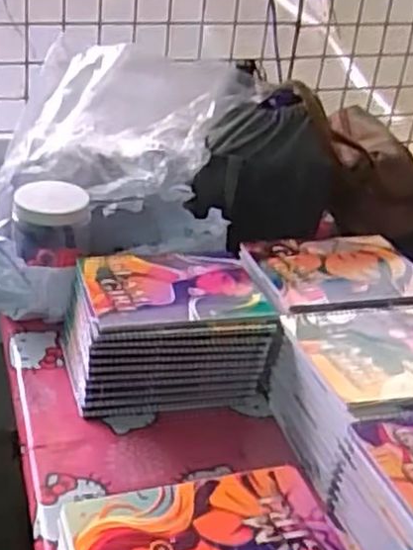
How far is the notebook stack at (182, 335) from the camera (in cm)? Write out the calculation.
Edges: (63, 332), (278, 332)
Physical size ≈ 25.3 cm
Size in the image = 278 - 63 = 215 px
Focal length ≈ 720 px
Distance = focal length * physical size / size in the image = 720 * 25.3 / 215 = 84.7 cm
